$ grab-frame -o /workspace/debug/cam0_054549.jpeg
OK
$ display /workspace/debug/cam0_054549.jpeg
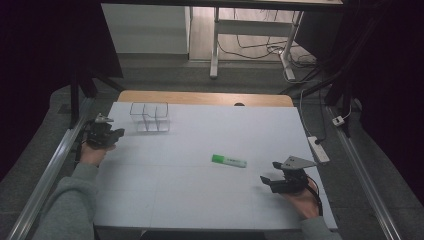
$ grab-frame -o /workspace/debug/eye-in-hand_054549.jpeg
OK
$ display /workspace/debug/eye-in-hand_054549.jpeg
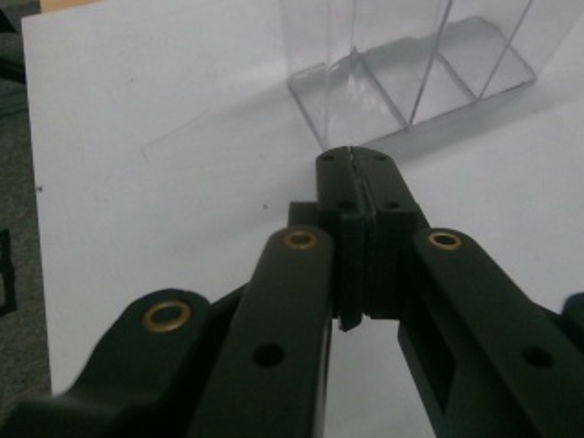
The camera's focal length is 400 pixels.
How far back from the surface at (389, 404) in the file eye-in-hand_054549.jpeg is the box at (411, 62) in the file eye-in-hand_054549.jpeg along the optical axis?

Around 21 millimetres, I think.

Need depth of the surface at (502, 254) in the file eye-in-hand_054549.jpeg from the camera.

About 162 millimetres.

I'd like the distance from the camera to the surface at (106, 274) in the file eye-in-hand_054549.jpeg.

I'd estimate 169 millimetres.

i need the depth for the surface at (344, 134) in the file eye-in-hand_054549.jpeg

That's 191 millimetres.

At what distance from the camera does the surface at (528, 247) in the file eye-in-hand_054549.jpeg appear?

163 millimetres from the camera.

